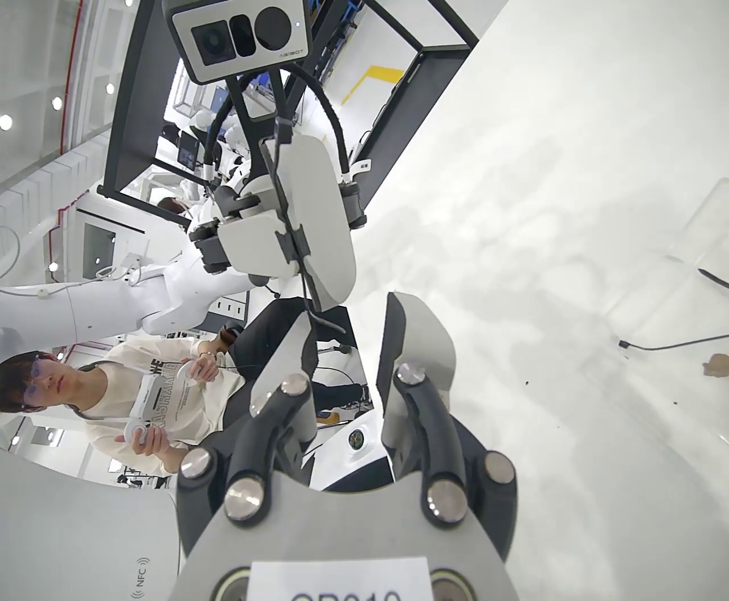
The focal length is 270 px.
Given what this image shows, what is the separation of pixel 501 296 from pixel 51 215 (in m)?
4.214

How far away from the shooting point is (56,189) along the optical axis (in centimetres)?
262.1

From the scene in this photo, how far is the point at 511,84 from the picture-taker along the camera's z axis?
0.274 m

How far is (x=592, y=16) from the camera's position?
213 millimetres

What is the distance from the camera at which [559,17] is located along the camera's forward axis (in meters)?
0.242

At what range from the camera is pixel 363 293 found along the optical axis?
15.81 inches

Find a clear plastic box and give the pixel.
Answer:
[706, 226]

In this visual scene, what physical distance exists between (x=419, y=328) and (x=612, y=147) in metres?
0.218

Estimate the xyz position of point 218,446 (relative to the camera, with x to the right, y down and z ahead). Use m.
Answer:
(-0.035, 0.041, 0.070)

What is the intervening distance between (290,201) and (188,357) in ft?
3.330

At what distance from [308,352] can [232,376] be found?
95.0cm

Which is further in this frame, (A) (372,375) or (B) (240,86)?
(A) (372,375)

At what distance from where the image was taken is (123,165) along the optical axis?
587mm

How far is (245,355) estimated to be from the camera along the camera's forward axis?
3.081ft

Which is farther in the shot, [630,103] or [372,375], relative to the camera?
[372,375]

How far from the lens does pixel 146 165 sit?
696mm

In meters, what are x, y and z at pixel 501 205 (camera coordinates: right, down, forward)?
(0.134, -0.075, 0.248)

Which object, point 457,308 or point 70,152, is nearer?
point 457,308
